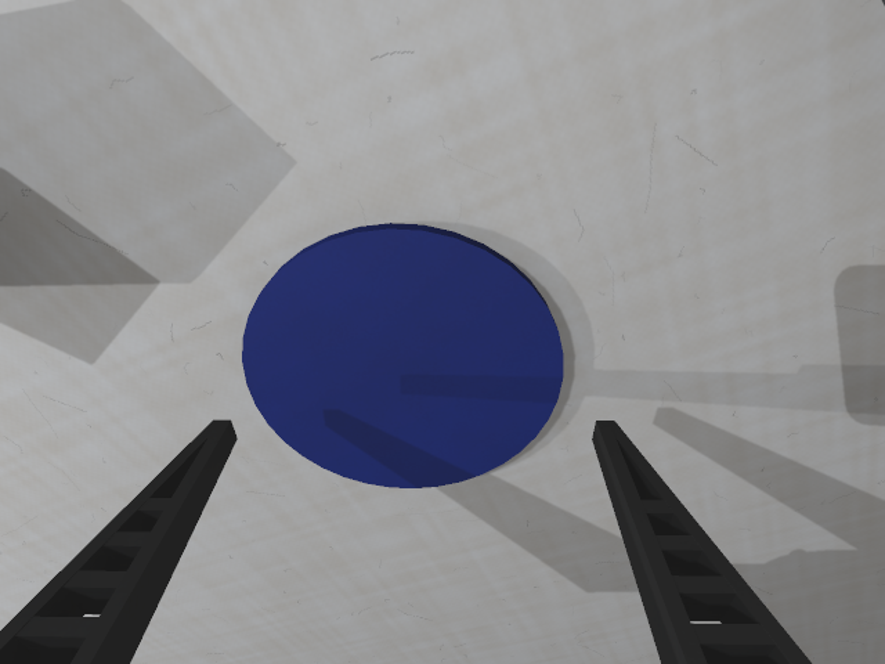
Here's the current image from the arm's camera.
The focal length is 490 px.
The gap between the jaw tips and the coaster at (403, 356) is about 22 millimeters.
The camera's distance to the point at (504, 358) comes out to 133 millimeters.
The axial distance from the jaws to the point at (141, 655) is 20 millimeters.
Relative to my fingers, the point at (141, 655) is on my left.
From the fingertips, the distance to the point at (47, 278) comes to 102 millimeters.
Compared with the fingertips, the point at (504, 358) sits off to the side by 24 millimeters to the right.
